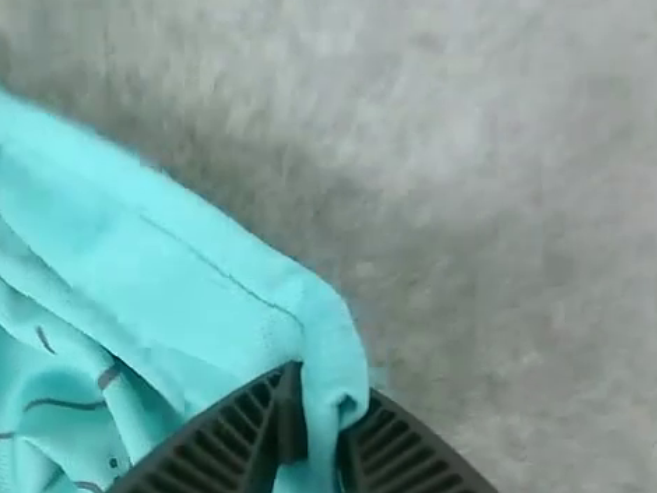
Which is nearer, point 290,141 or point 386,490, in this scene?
point 386,490

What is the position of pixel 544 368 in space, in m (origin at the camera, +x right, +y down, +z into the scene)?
(0.083, 0.047, 0.237)

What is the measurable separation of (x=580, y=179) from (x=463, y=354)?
0.083 metres

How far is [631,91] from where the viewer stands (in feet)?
0.819

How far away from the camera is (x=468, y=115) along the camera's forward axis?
0.781 feet

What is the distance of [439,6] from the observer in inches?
9.37

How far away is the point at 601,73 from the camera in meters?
0.248

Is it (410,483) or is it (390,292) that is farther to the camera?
(390,292)

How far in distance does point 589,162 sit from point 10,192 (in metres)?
0.200

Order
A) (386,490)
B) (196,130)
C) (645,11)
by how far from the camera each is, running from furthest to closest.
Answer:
1. (645,11)
2. (196,130)
3. (386,490)

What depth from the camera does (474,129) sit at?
0.238 meters

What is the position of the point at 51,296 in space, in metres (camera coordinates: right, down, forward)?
(-0.073, 0.013, 0.170)

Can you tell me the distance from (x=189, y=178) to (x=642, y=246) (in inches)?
6.94

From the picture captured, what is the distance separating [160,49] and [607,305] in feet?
0.625

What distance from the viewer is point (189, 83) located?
22.2 cm

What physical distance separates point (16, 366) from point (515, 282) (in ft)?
0.555

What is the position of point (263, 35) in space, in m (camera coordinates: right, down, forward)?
(-0.023, -0.074, 0.227)

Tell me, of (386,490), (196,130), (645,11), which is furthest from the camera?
(645,11)

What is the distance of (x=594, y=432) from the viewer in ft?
0.787

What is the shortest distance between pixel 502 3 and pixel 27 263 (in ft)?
0.619

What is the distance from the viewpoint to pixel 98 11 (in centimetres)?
21.8

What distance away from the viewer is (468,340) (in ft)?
0.763
